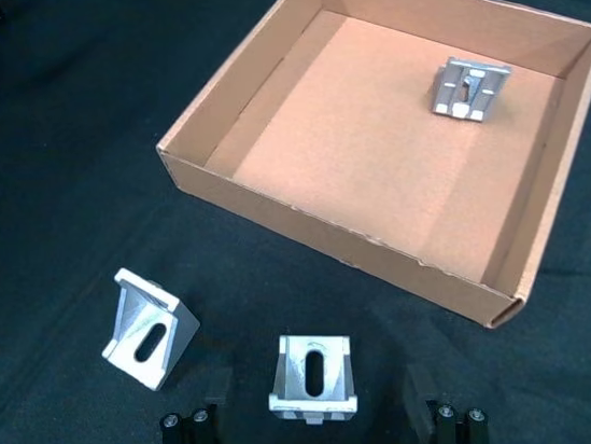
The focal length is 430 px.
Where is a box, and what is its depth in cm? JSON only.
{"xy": [374, 150], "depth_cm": 27.2}
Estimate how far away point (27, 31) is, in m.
0.350
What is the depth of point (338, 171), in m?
0.265
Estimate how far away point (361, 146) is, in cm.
27.4
